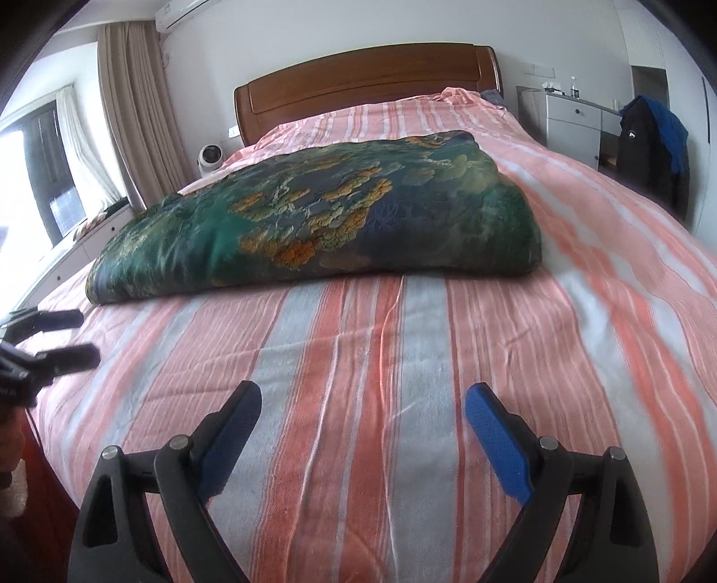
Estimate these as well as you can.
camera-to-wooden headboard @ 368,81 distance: 129 cm
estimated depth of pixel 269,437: 12 cm
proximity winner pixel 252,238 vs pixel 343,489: pixel 343,489
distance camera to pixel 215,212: 20 cm
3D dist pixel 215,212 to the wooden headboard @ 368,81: 172 cm
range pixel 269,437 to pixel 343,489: 4 cm
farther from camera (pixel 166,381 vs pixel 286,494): pixel 166,381
